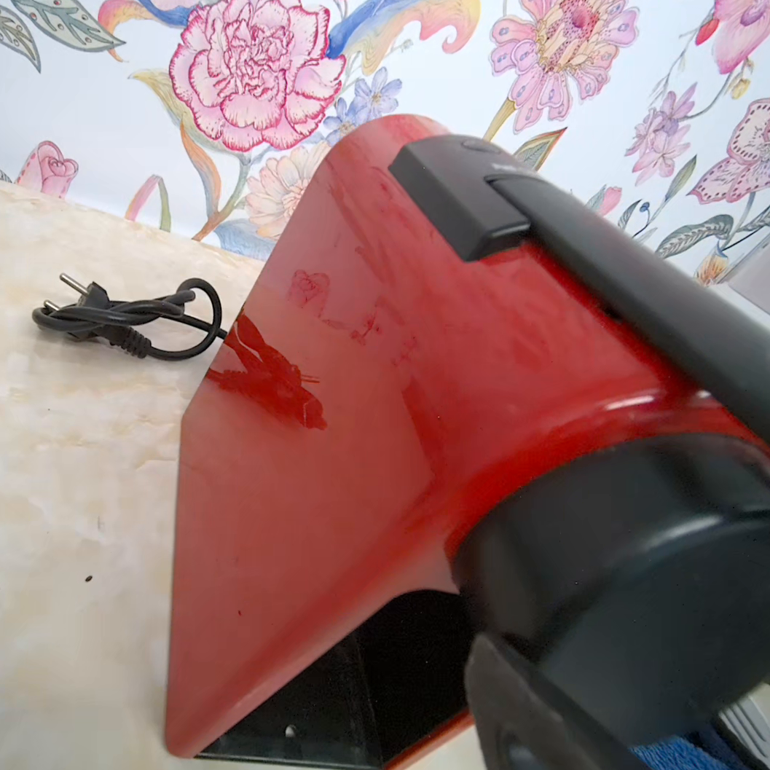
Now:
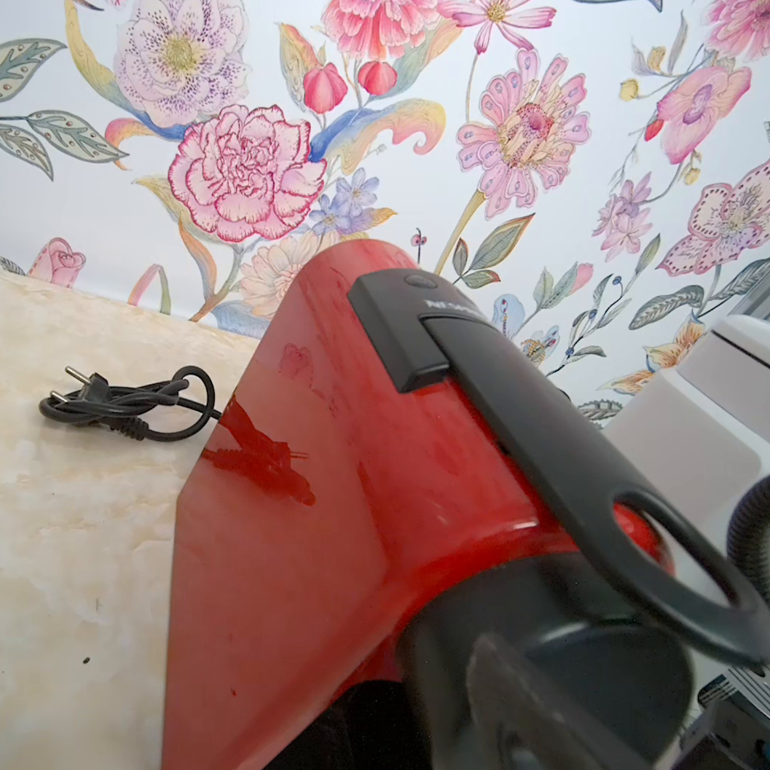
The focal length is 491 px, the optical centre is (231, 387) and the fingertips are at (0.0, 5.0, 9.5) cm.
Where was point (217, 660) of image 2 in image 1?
[224, 582]
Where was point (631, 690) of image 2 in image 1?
[768, 594]
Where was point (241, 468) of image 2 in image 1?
[249, 387]
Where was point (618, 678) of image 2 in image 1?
[753, 581]
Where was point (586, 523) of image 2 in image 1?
[748, 385]
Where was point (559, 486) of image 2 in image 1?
[702, 346]
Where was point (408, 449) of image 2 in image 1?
[475, 327]
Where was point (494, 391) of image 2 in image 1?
[593, 249]
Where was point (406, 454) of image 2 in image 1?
[472, 333]
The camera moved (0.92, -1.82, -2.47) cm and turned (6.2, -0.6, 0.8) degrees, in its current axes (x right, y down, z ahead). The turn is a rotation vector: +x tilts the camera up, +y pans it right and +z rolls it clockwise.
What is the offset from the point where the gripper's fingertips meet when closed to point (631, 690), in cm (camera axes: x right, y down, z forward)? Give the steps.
Match in image 1: (768, 594)
Lens distortion: small
Corrected for the turn = (768, 594) rotated by (-6.2, 0.6, -0.8) degrees = (812, 655)
Parallax in x = 812 − 631 = 181 px
Pixels from centre = 812 − 231 = 581 px
Depth = (focal length × move right − pixels from centre × move ahead) / parallax = (491 × 0.92 − 581 × (-2.47)) / 181 = (451.72 − (-1435.07)) / 181 = 1886.79 / 181 = 10.4 cm
Right of the camera ≈ 8.5 cm
Down from the camera ≈ 6.0 cm
From the fingertips = (right, down, depth) − fingertips = (8.5, 6.0, 10.4) − (0.0, 5.0, 9.5) = (8.5, 1.0, 0.9) cm
Is that point where the fingertips would close? no
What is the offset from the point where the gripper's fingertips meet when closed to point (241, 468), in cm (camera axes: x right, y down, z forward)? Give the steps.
Match in image 1: (249, 387)
Lens distortion: small, but non-square pixels can throw off triangulation
Depth ≈ 23.9 cm
Right of the camera ≈ 0.5 cm
Down from the camera ≈ 3.7 cm
From the fingertips = (right, down, depth) − fingertips = (0.5, 3.7, 23.9) − (0.0, 5.0, 9.5) = (0.5, -1.3, 14.4) cm
Is that point where the fingertips would close? no
